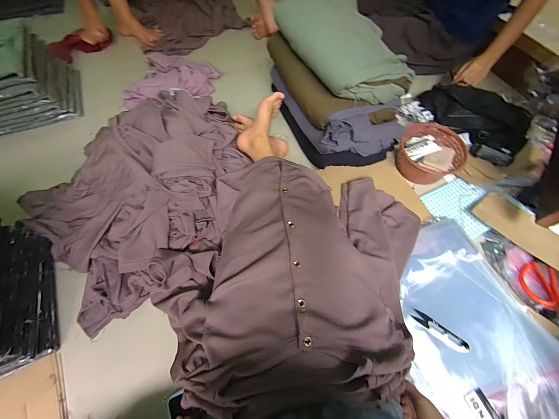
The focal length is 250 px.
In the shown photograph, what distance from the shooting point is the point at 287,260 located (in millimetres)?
480

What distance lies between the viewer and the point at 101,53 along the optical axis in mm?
1048

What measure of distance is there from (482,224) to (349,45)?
0.576 meters

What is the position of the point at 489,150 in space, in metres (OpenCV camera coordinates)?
(0.636, -0.178, 0.761)

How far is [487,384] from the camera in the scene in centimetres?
49.0

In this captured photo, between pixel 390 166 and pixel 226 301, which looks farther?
pixel 390 166

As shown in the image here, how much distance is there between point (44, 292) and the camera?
57.1 cm

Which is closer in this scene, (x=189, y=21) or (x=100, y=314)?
(x=100, y=314)

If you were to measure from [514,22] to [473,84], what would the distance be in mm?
176

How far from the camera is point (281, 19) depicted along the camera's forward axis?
717 millimetres

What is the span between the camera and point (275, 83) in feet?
2.837

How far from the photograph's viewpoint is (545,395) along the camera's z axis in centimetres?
46.8

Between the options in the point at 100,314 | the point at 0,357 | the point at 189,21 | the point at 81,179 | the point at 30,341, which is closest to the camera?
the point at 0,357

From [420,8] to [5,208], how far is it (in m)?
1.532

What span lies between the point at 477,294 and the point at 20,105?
54.05 inches

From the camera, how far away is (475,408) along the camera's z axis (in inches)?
18.72

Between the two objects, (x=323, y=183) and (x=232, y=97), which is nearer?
(x=323, y=183)

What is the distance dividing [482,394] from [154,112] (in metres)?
0.956

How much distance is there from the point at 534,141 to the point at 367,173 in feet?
1.965

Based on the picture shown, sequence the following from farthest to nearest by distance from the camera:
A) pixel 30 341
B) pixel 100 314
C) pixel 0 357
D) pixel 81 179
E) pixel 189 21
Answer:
pixel 189 21
pixel 81 179
pixel 100 314
pixel 30 341
pixel 0 357

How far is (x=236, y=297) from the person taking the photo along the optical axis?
1.535 ft

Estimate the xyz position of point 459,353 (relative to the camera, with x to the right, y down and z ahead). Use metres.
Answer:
(0.367, 0.295, 0.515)

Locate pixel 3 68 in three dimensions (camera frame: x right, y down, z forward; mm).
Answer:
(-780, -399, 712)
